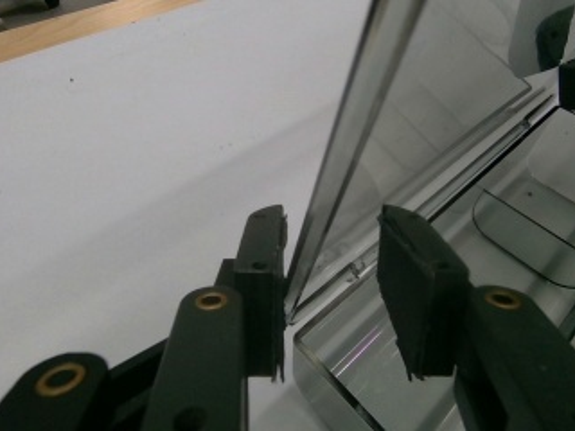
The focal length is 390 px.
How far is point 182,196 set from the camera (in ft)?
0.67

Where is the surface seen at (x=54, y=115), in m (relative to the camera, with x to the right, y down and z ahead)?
(-0.144, -0.062, 0.239)

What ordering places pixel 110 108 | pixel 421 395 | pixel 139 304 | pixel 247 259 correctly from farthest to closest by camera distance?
pixel 110 108
pixel 139 304
pixel 421 395
pixel 247 259

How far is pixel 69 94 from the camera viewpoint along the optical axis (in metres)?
0.25

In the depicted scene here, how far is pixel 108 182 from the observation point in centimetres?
20.7

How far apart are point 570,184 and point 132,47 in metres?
0.30

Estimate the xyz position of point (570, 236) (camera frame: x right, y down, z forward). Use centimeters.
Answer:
(14.3, 1.0, 19.4)

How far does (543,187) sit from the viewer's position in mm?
214

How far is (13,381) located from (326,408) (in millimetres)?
115

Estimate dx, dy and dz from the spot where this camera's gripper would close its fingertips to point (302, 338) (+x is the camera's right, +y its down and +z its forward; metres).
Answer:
(-0.007, 0.029, -0.002)

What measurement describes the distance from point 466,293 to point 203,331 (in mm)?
48

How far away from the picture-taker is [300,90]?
26.5 cm

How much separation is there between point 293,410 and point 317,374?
4.2cm

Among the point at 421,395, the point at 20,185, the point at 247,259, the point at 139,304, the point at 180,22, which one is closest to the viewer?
the point at 247,259

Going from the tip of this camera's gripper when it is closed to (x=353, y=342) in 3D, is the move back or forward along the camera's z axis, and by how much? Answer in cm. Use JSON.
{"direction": "forward", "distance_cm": 4.3}

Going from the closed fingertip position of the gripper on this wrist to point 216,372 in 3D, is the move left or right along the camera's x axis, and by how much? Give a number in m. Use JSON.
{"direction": "left", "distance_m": 0.021}

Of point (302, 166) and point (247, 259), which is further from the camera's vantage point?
point (302, 166)

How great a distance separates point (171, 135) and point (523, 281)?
201 millimetres

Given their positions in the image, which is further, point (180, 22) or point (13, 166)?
point (180, 22)

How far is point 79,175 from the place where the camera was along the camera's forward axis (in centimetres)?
21.0

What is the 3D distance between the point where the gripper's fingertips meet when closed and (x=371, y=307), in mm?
67

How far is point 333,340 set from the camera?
0.16m

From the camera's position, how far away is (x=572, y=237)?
193 mm

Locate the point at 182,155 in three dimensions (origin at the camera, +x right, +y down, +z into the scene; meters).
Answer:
(-0.060, -0.034, 0.222)

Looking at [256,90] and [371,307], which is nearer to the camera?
[371,307]

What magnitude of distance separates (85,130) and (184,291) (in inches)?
5.11

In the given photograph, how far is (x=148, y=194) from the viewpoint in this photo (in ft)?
0.66
